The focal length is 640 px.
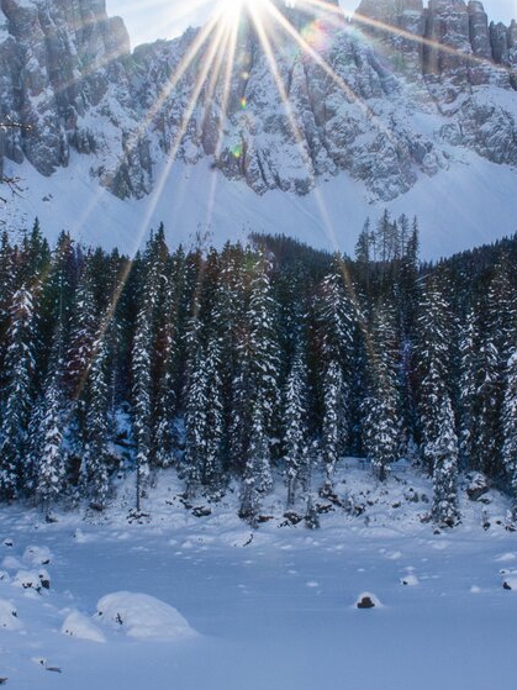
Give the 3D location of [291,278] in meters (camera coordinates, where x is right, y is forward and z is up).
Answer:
(3.28, 62.95, 6.61)

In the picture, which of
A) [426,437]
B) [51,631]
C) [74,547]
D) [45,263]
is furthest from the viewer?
[45,263]

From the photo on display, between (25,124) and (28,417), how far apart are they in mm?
44422

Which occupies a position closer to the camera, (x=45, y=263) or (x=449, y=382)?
(x=449, y=382)

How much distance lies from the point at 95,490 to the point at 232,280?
18.2m

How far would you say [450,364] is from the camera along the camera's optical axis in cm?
4888

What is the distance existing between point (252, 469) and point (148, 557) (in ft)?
32.0

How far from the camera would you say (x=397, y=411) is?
4961cm

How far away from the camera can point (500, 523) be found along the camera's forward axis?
126 feet

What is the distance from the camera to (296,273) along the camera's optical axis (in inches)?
2816

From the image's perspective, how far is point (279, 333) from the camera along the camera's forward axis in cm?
4757

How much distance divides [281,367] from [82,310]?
14916 millimetres

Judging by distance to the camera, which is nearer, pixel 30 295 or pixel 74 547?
pixel 74 547

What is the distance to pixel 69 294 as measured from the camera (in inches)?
2312

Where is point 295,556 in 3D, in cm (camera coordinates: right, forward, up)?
(191, 3371, -1088)

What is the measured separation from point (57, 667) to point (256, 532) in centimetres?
2767

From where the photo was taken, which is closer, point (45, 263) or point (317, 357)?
point (317, 357)

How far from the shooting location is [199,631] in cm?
1720

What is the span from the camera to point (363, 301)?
53.5 m

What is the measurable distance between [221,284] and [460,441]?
21.3 metres

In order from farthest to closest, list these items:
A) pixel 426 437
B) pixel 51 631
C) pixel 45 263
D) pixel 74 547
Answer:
pixel 45 263 → pixel 426 437 → pixel 74 547 → pixel 51 631

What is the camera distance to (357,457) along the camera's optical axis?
51.5 m

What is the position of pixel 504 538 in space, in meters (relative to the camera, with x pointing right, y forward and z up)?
(13.65, 36.15, -10.73)
